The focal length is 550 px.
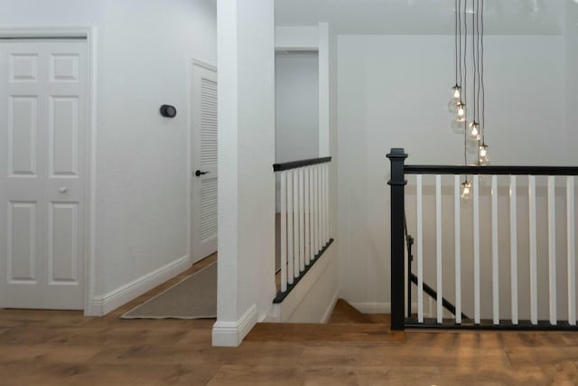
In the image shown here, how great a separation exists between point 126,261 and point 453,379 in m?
2.51

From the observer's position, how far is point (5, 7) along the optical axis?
3.84m

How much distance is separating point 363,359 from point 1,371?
1.79 m

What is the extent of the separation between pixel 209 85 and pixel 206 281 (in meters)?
2.24

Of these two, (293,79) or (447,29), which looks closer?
(447,29)

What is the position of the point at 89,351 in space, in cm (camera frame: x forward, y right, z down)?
(298, -108, 86)

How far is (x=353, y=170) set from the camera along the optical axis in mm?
6734

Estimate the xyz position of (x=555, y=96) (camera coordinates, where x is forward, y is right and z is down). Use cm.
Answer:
(659, 321, -116)

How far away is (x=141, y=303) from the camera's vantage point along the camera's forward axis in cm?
401

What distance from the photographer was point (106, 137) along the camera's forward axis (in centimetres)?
376

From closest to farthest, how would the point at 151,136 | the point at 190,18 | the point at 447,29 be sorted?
1. the point at 151,136
2. the point at 190,18
3. the point at 447,29

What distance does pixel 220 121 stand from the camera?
3072mm

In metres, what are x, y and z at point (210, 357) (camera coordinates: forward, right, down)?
(2.85, -0.41, 0.86)

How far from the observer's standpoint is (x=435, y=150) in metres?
6.67

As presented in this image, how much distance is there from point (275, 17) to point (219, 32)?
272 centimetres

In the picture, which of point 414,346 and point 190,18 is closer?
point 414,346

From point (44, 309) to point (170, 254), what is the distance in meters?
1.25

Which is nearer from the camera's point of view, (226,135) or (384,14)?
(226,135)

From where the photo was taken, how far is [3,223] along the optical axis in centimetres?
393

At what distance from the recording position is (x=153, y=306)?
3.90 m

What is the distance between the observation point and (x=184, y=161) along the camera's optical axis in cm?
525

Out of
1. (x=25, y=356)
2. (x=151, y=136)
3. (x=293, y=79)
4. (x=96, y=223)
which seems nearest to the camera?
(x=25, y=356)

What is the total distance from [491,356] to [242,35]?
222 centimetres
